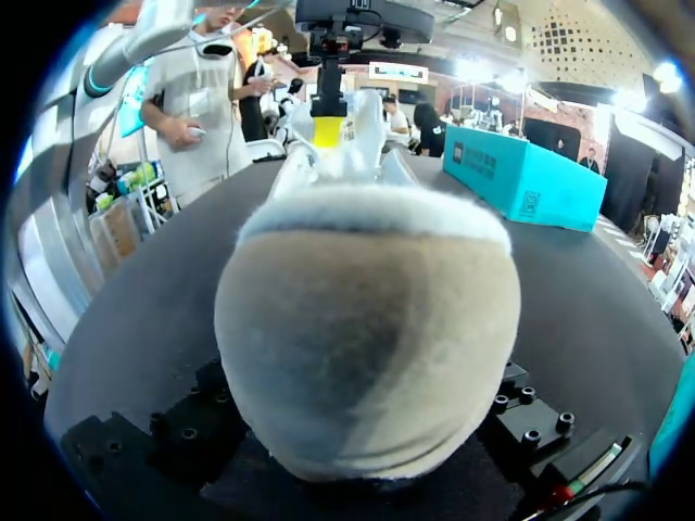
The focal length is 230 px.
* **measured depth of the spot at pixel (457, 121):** 365.3 cm
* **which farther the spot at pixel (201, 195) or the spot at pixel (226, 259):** The spot at pixel (201, 195)
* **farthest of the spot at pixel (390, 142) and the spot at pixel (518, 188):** The spot at pixel (390, 142)
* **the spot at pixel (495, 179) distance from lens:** 34.8 cm
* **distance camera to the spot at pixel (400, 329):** 4.1 cm
